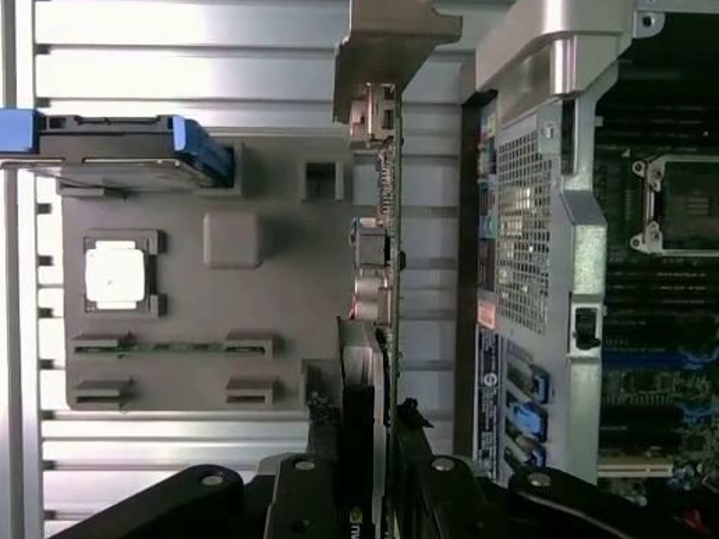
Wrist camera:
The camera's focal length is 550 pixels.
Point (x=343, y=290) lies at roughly 420 millimetres from the camera.
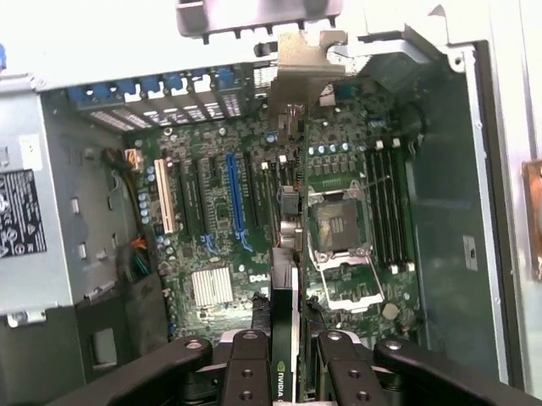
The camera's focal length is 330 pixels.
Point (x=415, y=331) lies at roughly 417 millimetres from the camera.
